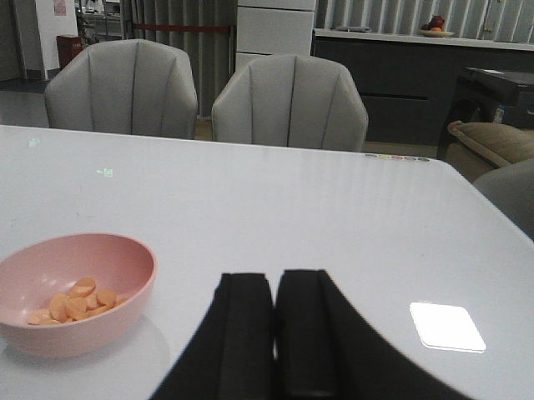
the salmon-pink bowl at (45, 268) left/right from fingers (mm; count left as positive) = 202
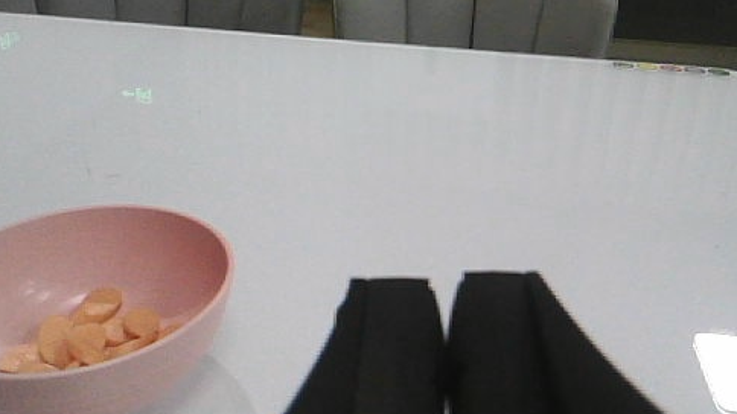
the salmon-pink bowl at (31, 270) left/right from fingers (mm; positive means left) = 201
